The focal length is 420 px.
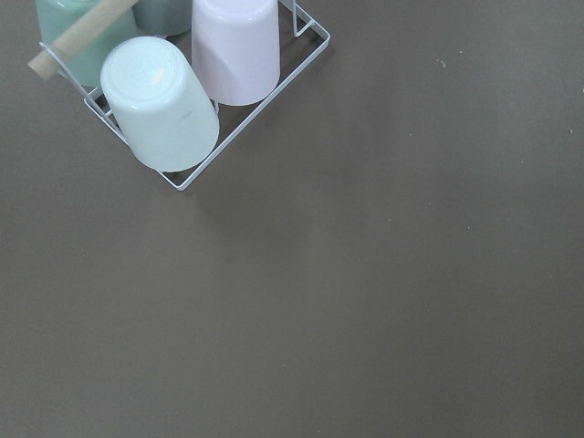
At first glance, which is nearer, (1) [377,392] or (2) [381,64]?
(1) [377,392]

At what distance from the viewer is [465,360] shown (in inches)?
16.53

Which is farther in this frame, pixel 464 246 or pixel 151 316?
pixel 464 246

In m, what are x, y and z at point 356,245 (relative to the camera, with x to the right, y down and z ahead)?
(0.065, 0.024, 0.429)

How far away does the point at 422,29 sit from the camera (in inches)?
18.48

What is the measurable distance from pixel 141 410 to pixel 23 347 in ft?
0.408

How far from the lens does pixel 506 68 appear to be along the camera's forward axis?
47.0cm

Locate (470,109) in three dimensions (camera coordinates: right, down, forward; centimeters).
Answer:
(19.3, -12.1, 45.9)

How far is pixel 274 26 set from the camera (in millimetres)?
318

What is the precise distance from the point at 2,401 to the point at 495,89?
1.908ft

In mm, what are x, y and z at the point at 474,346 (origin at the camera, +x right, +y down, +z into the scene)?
(182, 124, 423)

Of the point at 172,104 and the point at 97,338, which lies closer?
the point at 172,104

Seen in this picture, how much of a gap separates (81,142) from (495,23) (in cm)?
46.5

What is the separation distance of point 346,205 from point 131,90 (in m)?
0.233

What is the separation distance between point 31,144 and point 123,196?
0.346 ft

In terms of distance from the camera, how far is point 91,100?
1.291ft

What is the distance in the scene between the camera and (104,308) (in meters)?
0.402

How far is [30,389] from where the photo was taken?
387mm

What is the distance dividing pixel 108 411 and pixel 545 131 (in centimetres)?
52.7

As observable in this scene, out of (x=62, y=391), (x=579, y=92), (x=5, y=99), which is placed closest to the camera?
(x=62, y=391)

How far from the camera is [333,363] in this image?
1.346 feet

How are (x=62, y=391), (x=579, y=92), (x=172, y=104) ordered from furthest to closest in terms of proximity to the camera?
(x=579, y=92), (x=62, y=391), (x=172, y=104)

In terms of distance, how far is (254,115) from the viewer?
43.9 centimetres
